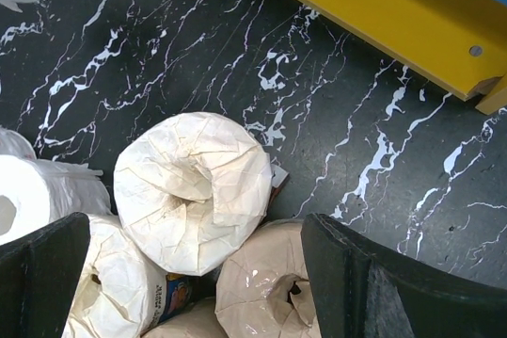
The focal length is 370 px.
If you stuck a marker halfway between the paper towel wrapper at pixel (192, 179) and the white roll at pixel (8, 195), which side of the marker would the white roll be on, right or left? left
If this shot were printed on clear film and looked at from the front, would the white roll appear on the right or left of the paper towel wrapper? left
